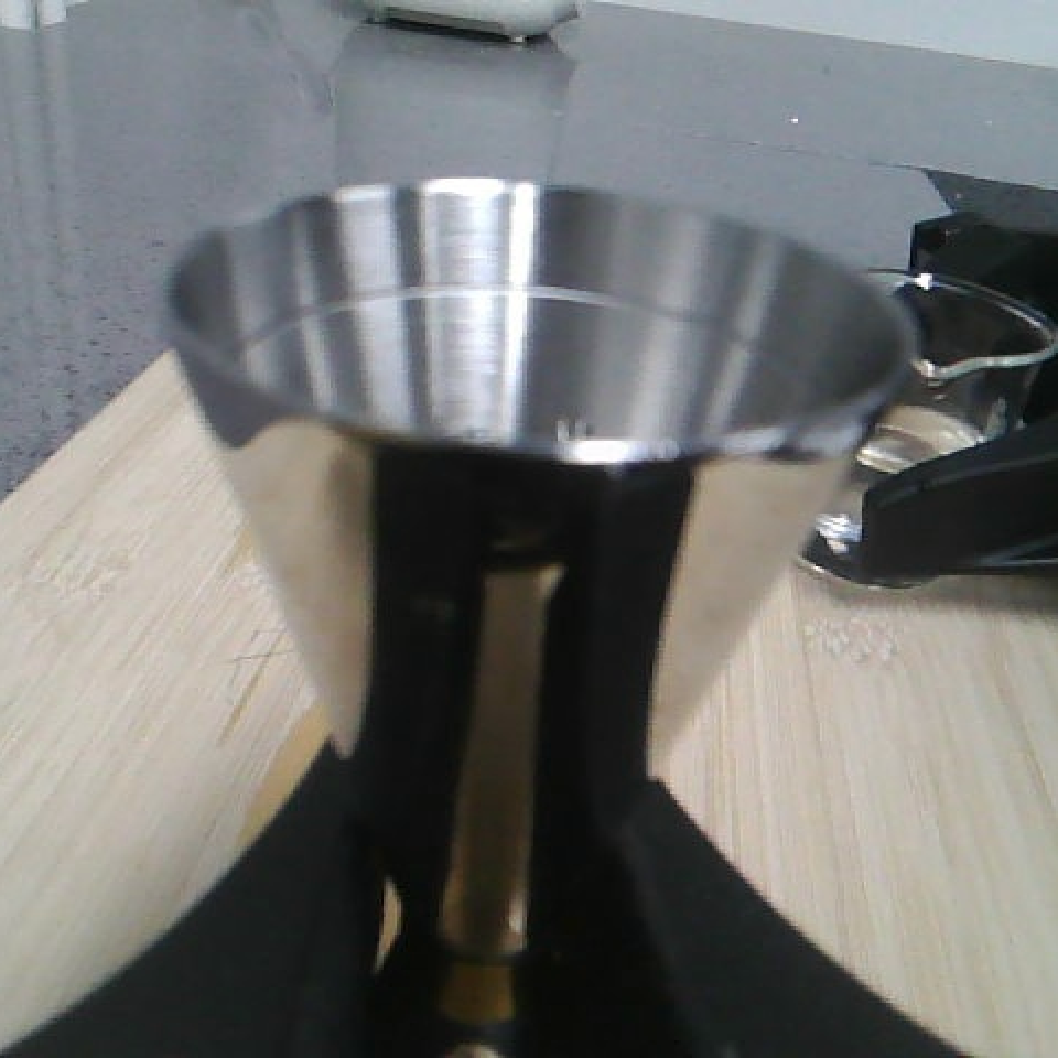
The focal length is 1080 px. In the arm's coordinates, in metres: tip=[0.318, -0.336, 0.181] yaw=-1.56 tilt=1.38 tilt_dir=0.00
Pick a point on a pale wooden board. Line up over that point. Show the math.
Pale wooden board: at (36, 759)
Going straight down, the gripper lands at: (477, 793)
Offset right in the picture ≈ -0.068 m
Offset up in the picture ≈ 0.049 m
Picture right, in the arm's axes = (cos(yaw), sin(yaw)) = (cos(-1.56), sin(-1.56)) = (0.011, -1.000)
Picture up, in the arm's axes = (-sin(yaw), cos(yaw)) = (1.000, 0.011)
Move = offset right * picture right + offset up * picture up = -0.068 * (0.011, -1.000) + 0.049 * (1.000, 0.011) = (0.048, 0.069) m
Goal = tip + move = (0.318, -0.336) + (0.048, 0.069) = (0.366, -0.267) m
Distance to move = sqrt(0.048^2 + 0.069^2) = 0.084 m
Lined up already (within 0.02 m)? 0.084 >= 0.02, so no
